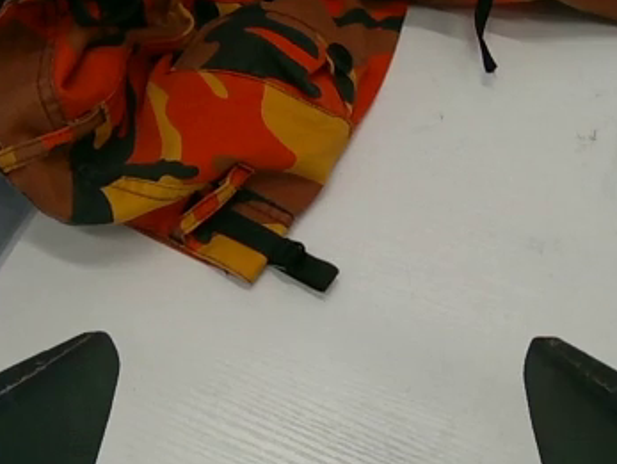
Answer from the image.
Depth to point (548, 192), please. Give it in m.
0.40m

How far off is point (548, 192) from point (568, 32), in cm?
13cm

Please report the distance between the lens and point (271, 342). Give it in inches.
14in

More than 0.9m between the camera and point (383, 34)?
No

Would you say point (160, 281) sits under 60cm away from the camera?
Yes

